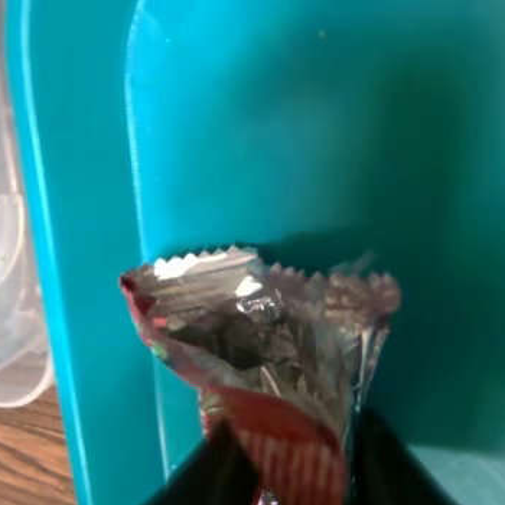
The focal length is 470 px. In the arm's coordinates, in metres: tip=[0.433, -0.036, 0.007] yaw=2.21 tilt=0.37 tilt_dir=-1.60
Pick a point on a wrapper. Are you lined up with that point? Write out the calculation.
Wrapper: pixel (267, 334)
Where the gripper would land: (300, 427)
Offset right in the image ≈ -0.005 m
Offset up in the image ≈ 0.022 m
Image right, in the arm's axes = (cos(yaw), sin(yaw)) = (cos(2.21), sin(2.21)) = (-0.597, 0.803)
Image up, in the arm's axes = (-sin(yaw), cos(yaw)) = (-0.803, -0.597)
Move = offset right × image right + offset up × image up = -0.005 × (-0.597, 0.803) + 0.022 × (-0.803, -0.597) = (-0.015, -0.017) m
New position = tip + move = (0.433, -0.036) + (-0.015, -0.017) = (0.418, -0.053) m
Distance to move = √((-0.015)² + (-0.017)²) = 0.023 m
Lined up (within 0.02 m)? 0.023 ≥ 0.02, so no
